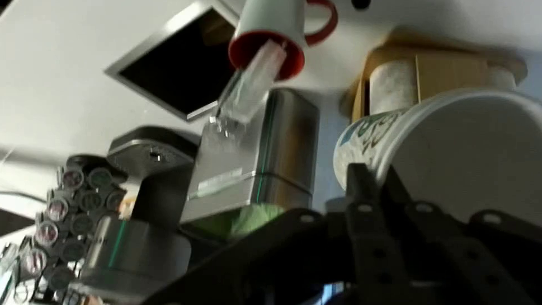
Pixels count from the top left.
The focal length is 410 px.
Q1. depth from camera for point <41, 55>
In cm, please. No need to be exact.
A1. Point <41, 55> lies at roughly 71 cm from the camera.

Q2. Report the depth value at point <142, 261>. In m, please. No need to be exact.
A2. Point <142, 261> has a depth from the camera of 0.70 m.

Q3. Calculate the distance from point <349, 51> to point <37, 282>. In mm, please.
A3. From point <349, 51> to point <37, 282> it is 761 mm.

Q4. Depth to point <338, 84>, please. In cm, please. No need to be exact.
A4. Point <338, 84> lies at roughly 66 cm from the camera.

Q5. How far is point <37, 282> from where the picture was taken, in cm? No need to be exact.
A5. Point <37, 282> sits 86 cm from the camera.

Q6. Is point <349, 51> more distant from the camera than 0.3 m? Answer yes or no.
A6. Yes.

